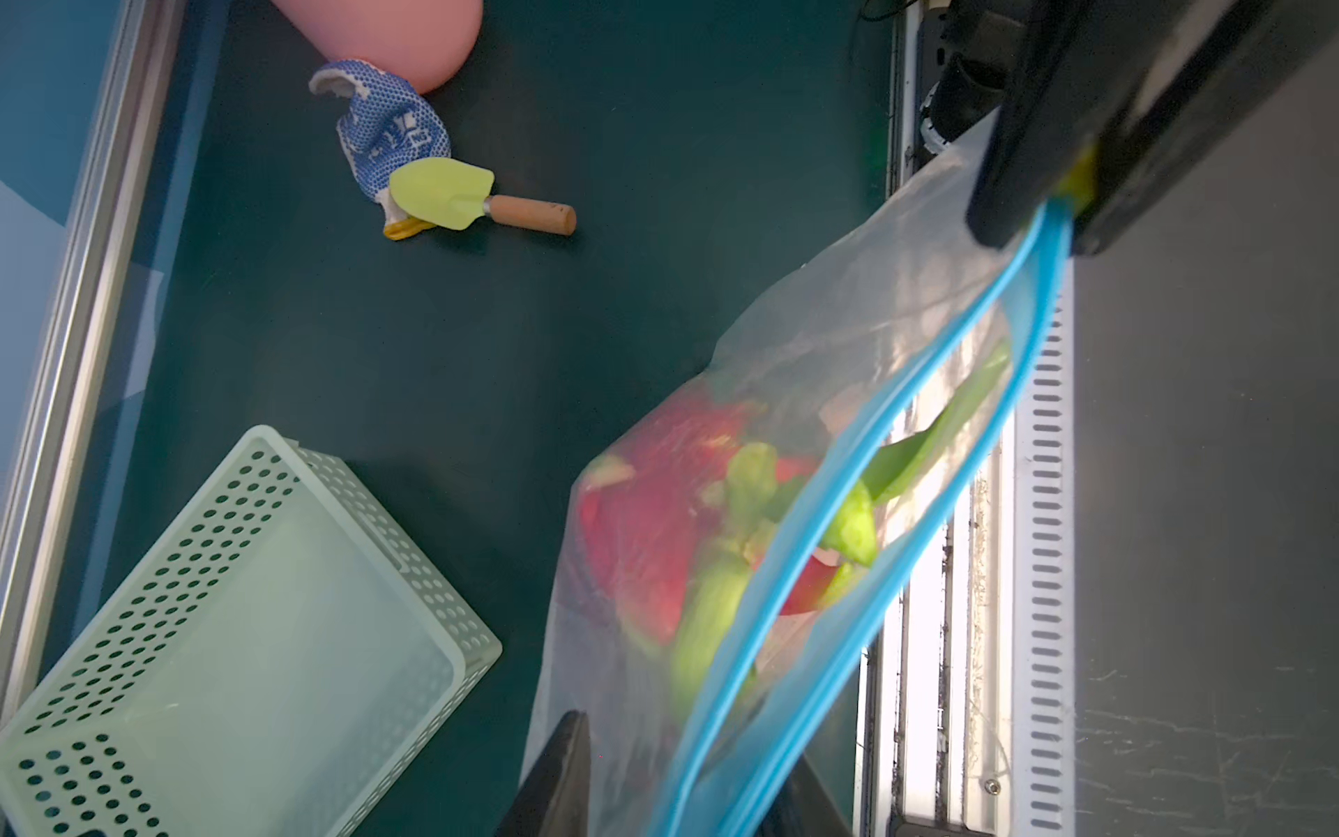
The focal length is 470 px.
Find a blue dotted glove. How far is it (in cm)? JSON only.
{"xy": [384, 123], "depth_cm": 43.0}
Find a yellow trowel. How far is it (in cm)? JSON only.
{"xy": [449, 194], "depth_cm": 42.9}
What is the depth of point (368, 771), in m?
0.38
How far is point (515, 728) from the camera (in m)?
0.38
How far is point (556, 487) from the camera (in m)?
0.40
